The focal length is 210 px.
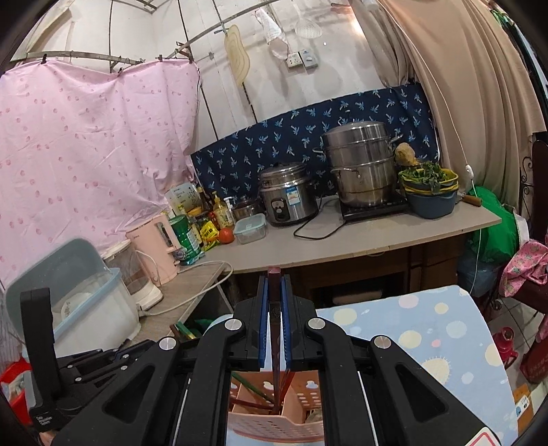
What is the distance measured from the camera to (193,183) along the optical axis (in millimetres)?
1301

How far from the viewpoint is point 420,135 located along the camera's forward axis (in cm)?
79.7

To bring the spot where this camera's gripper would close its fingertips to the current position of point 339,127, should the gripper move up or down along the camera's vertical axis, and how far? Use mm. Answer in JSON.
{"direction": "up", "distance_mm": 425}

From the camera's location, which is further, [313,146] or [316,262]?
[313,146]

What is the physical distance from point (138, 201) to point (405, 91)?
1438mm

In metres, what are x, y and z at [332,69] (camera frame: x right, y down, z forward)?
(0.331, -0.931, 0.934)

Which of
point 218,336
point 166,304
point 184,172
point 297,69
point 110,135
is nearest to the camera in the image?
point 218,336

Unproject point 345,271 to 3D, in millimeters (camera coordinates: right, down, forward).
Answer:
(260, 150, 745)

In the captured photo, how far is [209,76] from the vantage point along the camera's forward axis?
107.7 cm

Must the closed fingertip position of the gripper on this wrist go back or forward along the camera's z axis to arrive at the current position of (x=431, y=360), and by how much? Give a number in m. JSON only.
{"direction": "forward", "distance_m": 0.109}

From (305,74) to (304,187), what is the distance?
721 mm

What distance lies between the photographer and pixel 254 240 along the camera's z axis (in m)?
0.93

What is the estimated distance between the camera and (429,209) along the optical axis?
596mm

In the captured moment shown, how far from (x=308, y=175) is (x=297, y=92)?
552 mm

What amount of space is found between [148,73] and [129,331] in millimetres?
1255

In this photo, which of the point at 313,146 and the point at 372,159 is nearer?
the point at 372,159

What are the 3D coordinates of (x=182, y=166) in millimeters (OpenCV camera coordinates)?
(-562, -389, 1160)

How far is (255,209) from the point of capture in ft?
3.73

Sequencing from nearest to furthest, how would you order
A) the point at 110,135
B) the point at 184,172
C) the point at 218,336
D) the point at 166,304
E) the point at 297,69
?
the point at 218,336 < the point at 166,304 < the point at 110,135 < the point at 297,69 < the point at 184,172

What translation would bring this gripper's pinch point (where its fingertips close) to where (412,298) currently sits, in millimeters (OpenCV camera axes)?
(310, 118, 264)

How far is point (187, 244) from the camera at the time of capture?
868mm

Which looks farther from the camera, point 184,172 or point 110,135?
point 184,172

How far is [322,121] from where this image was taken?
98.0 cm

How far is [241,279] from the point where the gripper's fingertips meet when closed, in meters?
0.81

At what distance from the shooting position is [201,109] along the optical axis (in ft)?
3.89

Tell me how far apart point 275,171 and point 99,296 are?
797 mm

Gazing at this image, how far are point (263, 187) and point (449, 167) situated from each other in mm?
959
